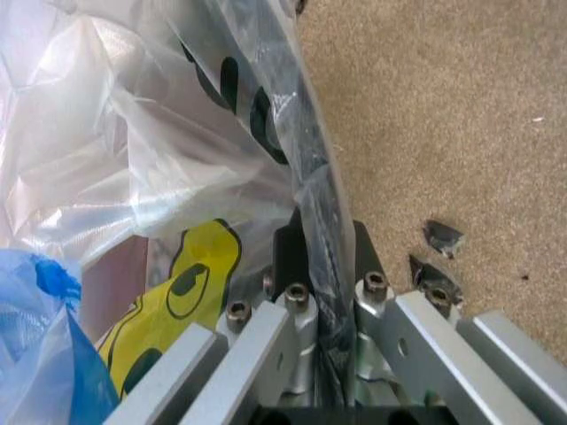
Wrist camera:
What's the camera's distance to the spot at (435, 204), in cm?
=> 33.8 centimeters
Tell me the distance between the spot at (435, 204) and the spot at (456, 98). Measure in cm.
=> 9.8 centimeters
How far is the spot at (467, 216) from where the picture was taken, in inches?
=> 12.8 inches
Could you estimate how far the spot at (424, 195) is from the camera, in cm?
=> 34.4 centimeters
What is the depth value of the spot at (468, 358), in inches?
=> 2.5 inches
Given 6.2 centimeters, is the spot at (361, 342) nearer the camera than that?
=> no
